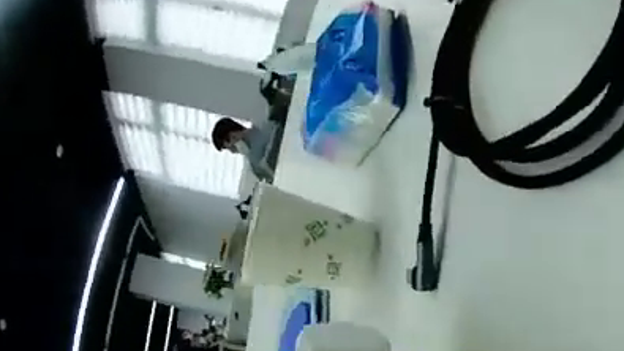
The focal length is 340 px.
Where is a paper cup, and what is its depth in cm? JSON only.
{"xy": [302, 244], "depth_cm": 20.6}
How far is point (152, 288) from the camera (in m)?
4.93
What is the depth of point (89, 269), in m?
3.17
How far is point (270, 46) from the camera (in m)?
2.47
